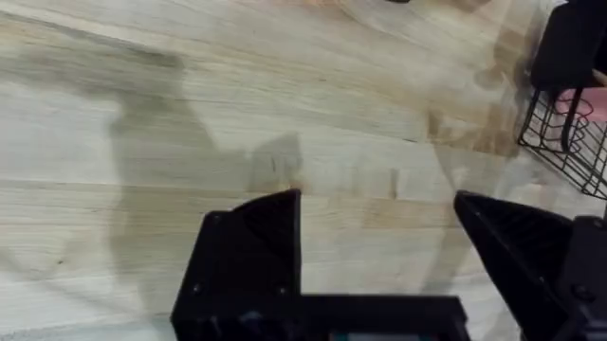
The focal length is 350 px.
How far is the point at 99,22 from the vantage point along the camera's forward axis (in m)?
0.31

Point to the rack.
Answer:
(569, 142)

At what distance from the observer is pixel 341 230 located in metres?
0.48

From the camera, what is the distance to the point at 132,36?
328mm

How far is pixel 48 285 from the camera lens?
0.32 metres

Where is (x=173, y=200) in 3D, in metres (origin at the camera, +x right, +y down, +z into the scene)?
(-0.135, 0.028, 0.366)

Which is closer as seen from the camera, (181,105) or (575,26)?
(181,105)

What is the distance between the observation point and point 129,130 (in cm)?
33.7

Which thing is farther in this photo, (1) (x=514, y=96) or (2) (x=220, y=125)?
(1) (x=514, y=96)

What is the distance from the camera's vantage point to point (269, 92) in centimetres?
40.2

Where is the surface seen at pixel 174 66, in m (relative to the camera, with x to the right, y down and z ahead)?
(-0.128, -0.108, 0.349)

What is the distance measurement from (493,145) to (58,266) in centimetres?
66.3

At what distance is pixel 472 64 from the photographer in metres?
0.57

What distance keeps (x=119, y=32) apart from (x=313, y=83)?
21.5cm

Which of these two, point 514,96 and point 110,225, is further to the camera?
point 514,96

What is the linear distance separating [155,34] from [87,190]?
164mm

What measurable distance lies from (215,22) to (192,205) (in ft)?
0.64

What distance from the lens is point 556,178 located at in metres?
0.75
